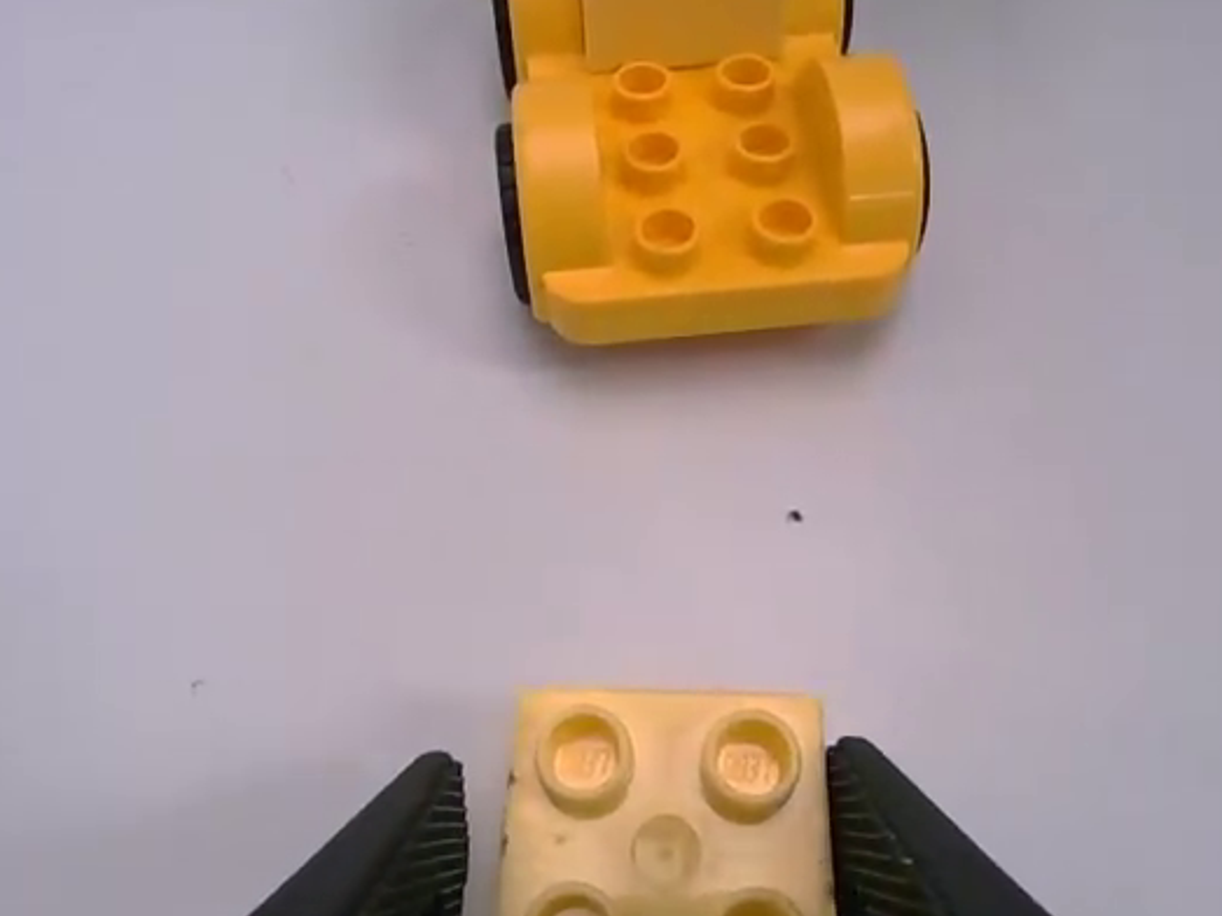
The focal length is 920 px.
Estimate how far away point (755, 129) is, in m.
0.131
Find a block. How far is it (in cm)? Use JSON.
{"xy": [664, 840], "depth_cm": 8.6}
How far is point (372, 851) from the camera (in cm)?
6.9
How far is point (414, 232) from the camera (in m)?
0.154
